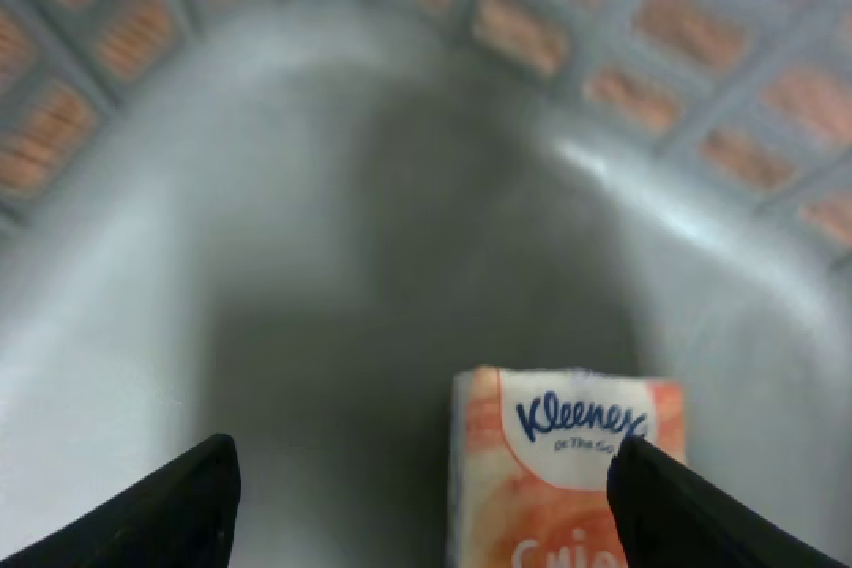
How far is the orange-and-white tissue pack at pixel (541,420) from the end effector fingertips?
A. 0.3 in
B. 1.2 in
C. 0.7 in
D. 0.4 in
B. 1.2 in
